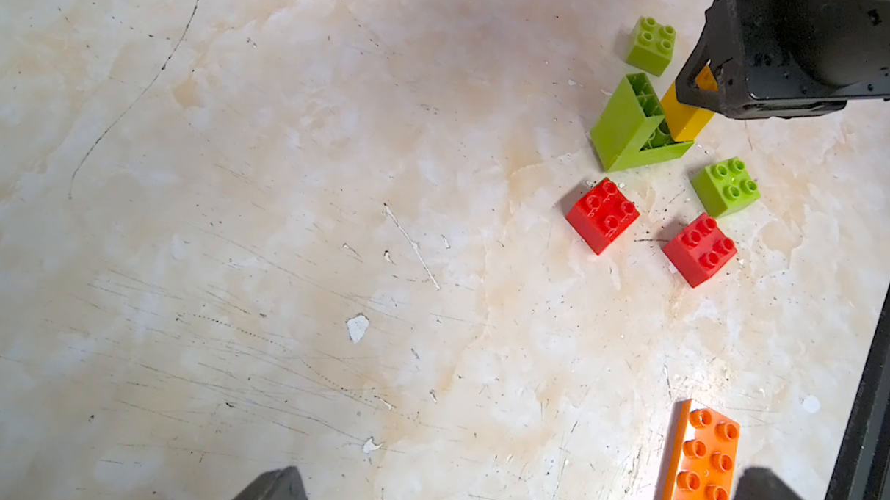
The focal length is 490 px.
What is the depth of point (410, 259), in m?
0.281
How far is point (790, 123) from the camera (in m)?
0.407
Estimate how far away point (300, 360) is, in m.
0.246
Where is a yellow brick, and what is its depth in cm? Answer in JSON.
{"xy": [688, 117], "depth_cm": 31.7}
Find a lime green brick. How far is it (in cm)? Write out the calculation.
Position in the image: (634, 142)
Edges: (599, 155), (662, 110)
Size in pixels = √((662 - 599)² + (155 - 110)²) = 77 px
True size ≈ 5.2 cm
Depth = focal length · true size / size in pixels = 490 · 5.2 / 77 = 33.1 cm
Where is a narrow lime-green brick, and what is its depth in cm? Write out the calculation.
Position in the image: (727, 191)
Edges: (701, 200), (749, 175)
Size in pixels = √((749 - 701)² + (200 - 175)²) = 54 px
True size ≈ 3.8 cm
Depth = focal length · true size / size in pixels = 490 · 3.8 / 54 = 34.5 cm
